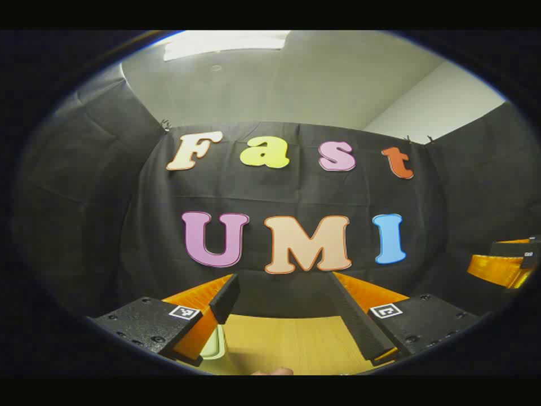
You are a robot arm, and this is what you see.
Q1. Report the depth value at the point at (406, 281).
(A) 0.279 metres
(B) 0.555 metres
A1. B

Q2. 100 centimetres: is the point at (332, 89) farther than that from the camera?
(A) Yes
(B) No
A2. A

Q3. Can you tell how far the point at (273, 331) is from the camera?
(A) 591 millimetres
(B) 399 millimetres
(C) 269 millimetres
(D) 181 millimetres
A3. A

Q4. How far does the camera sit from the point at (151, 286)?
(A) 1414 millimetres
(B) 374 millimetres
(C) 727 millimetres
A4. C

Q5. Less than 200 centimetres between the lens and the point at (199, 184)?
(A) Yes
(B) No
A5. A

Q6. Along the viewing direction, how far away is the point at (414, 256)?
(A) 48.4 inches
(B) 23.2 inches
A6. B

